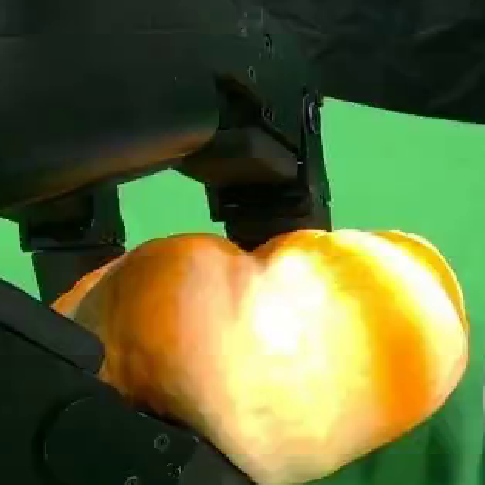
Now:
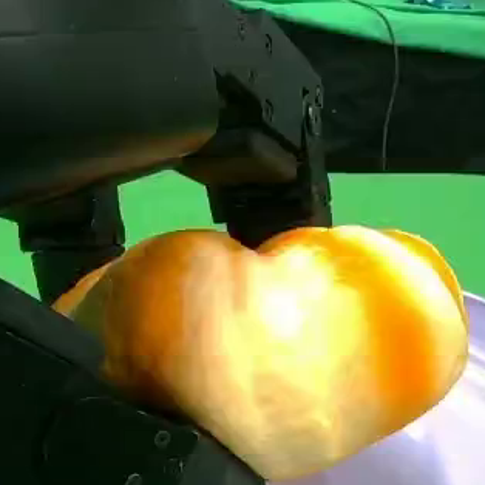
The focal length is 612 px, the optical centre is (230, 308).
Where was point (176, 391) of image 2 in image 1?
moved
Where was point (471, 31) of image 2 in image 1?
out of view
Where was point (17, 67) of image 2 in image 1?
on the gripper
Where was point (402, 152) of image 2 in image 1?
out of view
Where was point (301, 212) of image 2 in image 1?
on the gripper
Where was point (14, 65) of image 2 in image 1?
on the gripper
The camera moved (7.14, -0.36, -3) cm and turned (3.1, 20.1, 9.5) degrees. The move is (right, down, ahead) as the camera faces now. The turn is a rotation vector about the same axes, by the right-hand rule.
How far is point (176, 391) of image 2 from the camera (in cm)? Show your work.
Same point in image 1: it moved, so can't triangulate
Estimated depth ~ 10.7 cm
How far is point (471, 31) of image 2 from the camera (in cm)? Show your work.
Same point in image 1: out of view, so can't triangulate
Estimated depth ~ 73.2 cm
